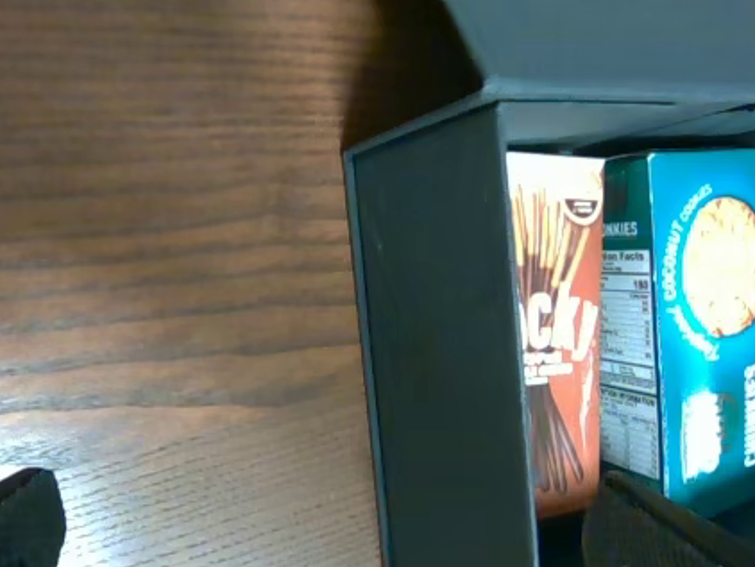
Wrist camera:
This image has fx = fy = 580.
### distance from camera to the Pocky box seen at (555, 181)? Measure in millimeters.
224 millimetres

### distance from camera to the teal box seen at (686, 294)? Measure in millimeters.
237 millimetres

### Need to align with the Pocky box seen at (555, 181): what's my horizontal and vertical correction? Measure in millimeters.
right by 92 millimetres, then up by 13 millimetres

